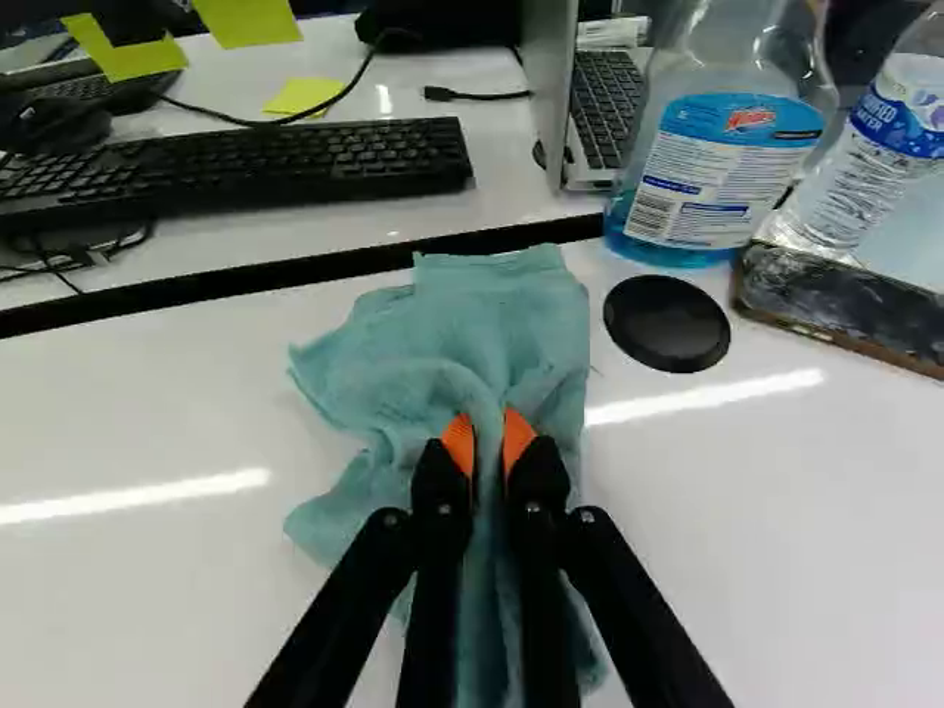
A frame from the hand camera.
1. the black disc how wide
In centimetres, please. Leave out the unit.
9.2
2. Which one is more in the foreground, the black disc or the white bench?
white bench
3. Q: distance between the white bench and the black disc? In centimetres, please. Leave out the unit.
33.9
